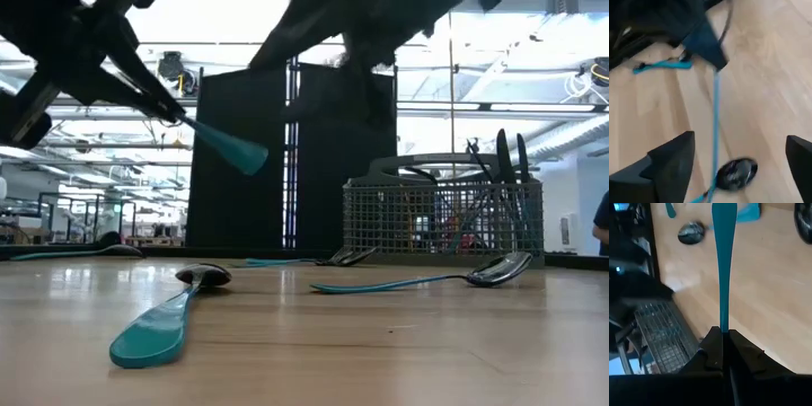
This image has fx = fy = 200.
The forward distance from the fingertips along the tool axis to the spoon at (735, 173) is 10 cm.
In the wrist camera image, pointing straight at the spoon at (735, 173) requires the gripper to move down.
